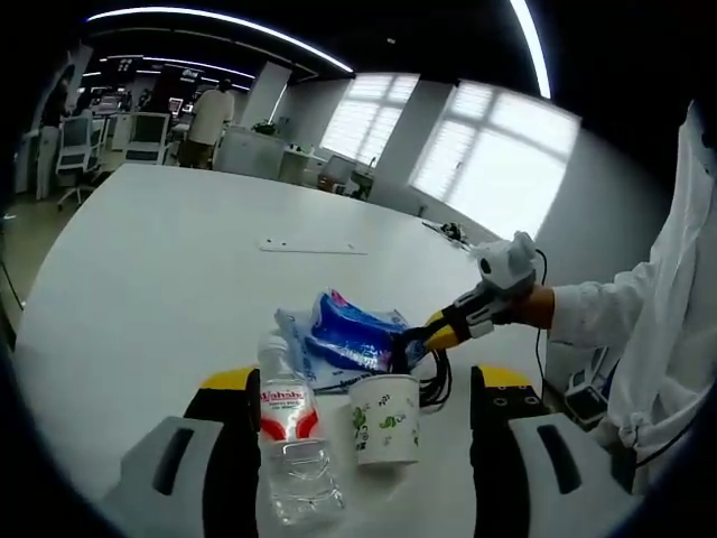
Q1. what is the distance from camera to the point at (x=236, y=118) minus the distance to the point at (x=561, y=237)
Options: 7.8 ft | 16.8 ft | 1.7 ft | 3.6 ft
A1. 7.8 ft

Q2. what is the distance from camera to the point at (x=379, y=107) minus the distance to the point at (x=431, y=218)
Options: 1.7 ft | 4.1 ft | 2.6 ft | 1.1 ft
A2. 1.7 ft

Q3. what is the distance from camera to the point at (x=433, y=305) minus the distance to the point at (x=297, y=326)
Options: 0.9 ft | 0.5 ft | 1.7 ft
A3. 0.9 ft

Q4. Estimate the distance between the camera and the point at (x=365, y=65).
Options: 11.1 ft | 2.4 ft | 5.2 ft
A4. 11.1 ft

